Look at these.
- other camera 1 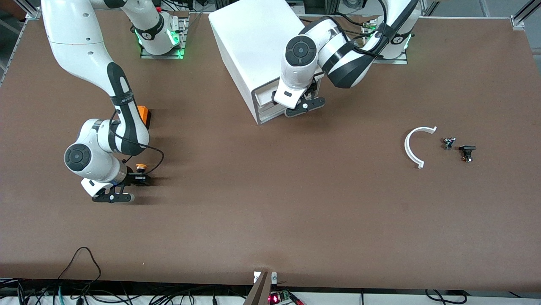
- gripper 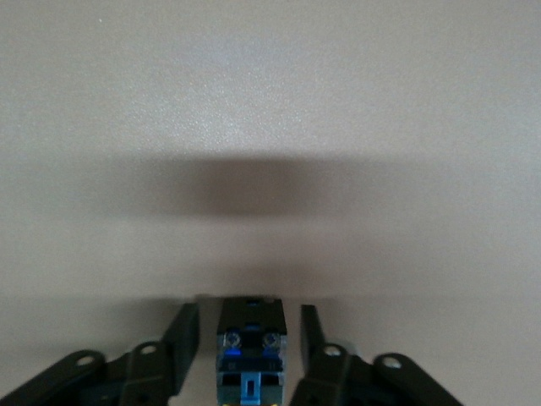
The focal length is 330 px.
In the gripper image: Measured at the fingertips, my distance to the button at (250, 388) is 0.032 m.
